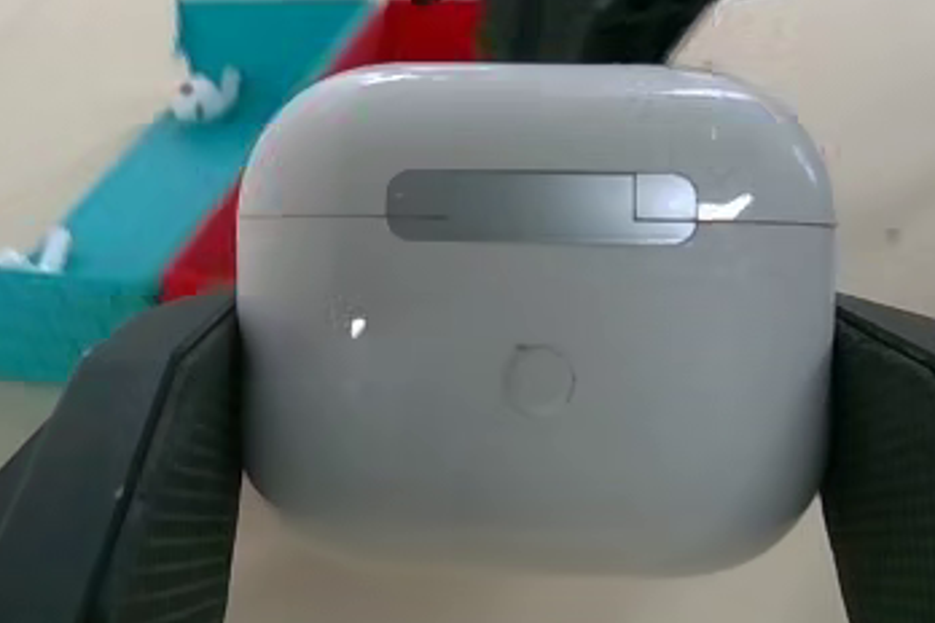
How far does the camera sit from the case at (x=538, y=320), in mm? I'd say 88 mm.
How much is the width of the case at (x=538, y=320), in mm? Close to 52 mm.
